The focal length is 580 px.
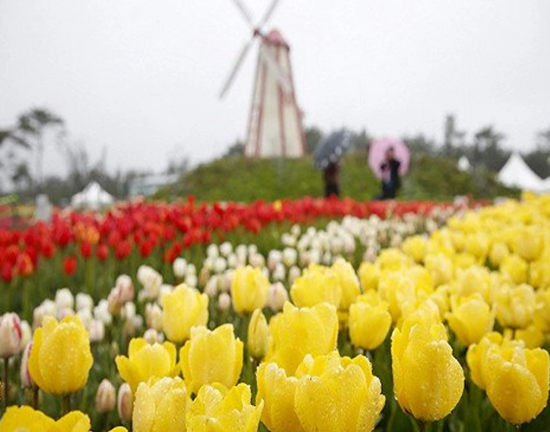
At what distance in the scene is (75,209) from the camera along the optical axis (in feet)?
42.1

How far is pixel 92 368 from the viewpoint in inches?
84.5

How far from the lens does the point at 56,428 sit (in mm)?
629

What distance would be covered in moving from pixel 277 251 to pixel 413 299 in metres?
3.71

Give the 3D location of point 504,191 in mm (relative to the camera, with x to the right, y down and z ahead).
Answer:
(8910, -959, 22427)

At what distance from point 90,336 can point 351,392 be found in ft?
5.24

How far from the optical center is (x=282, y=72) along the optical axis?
966 inches

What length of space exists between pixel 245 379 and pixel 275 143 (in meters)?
24.0

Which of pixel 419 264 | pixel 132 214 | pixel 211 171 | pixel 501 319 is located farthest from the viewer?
pixel 211 171

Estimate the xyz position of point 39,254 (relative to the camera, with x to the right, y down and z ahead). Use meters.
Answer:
(-1.93, 0.32, 4.71)

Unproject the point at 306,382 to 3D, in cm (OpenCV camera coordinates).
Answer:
(4, 22, 77)

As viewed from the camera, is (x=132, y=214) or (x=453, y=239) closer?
(x=453, y=239)

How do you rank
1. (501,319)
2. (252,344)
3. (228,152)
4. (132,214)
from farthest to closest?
1. (228,152)
2. (132,214)
3. (501,319)
4. (252,344)

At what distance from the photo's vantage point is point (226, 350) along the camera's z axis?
1031 mm

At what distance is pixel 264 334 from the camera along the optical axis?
1.37 m

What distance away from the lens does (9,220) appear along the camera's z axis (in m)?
14.1

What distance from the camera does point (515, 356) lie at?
1.03 meters

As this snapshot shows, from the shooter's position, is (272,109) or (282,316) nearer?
(282,316)

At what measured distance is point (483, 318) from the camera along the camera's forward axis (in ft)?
4.80

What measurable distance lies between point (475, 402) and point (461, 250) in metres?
2.25

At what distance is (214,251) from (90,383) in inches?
79.3

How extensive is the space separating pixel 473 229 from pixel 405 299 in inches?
109

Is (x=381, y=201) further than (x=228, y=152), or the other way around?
(x=228, y=152)
